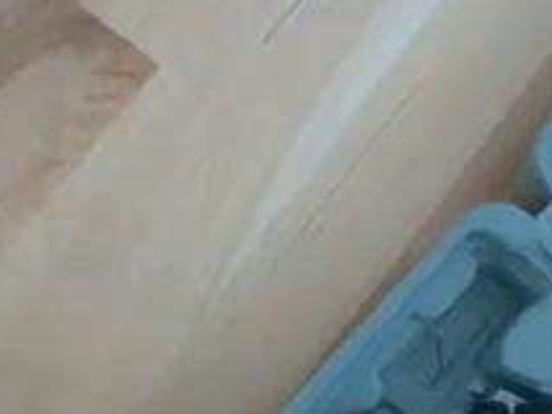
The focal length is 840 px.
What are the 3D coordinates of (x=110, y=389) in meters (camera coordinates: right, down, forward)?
(-0.037, 0.042, 0.194)

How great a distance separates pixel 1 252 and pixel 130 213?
29 mm

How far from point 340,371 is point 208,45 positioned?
0.295 ft

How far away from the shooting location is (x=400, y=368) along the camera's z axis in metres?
0.189

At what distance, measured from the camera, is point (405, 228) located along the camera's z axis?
0.214 m

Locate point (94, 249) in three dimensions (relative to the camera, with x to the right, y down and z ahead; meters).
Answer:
(-0.041, 0.010, 0.202)

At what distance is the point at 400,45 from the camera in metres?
0.227

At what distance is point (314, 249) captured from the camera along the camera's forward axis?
209 mm

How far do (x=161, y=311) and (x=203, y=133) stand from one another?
0.148 ft

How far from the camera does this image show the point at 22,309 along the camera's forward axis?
19.7 centimetres

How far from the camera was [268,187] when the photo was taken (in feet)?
0.695

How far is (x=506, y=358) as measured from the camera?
0.615 ft

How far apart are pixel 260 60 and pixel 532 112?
2.95 inches

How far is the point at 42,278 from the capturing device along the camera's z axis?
199mm

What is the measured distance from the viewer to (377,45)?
0.226 m

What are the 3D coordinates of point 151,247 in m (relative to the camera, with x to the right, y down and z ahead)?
(-0.028, 0.010, 0.204)

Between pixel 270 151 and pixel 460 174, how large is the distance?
0.050 meters
